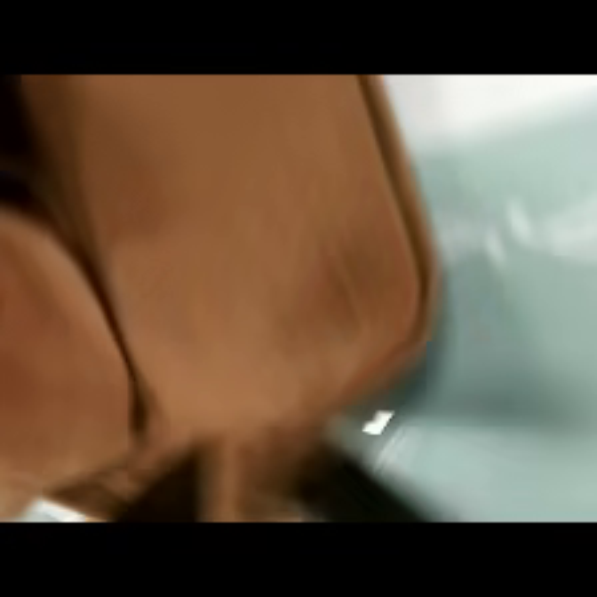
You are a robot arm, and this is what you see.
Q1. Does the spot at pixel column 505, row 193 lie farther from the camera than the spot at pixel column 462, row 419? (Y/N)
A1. N.

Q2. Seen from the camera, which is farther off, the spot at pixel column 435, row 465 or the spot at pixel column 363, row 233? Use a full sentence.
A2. In terms of distance to the camera, between the spot at pixel column 435, row 465 and the spot at pixel column 363, row 233 the larger belongs to the spot at pixel column 435, row 465.

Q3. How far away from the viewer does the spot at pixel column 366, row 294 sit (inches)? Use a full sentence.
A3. The spot at pixel column 366, row 294 sits 5.6 in from the camera.

